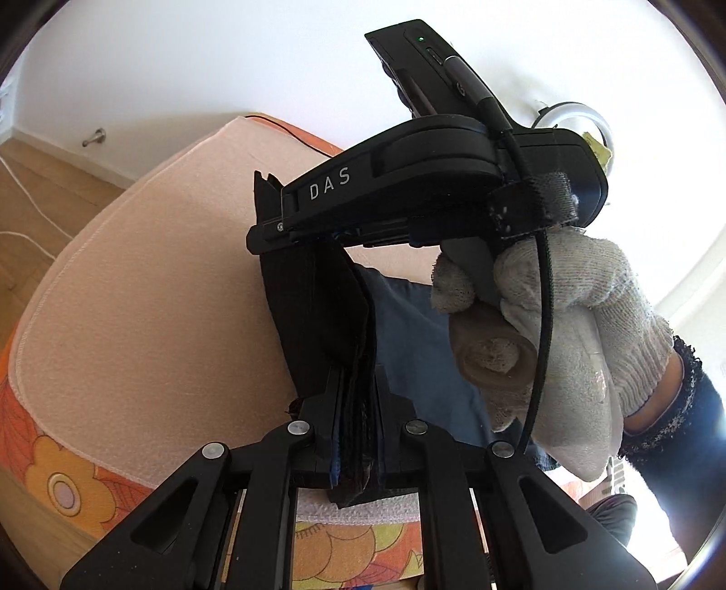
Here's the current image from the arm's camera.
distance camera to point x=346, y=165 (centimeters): 8.7
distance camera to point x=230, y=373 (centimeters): 16.0
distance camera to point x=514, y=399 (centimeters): 9.9
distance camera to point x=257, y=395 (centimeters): 16.2
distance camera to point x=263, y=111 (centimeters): 46.3
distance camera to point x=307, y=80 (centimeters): 42.1
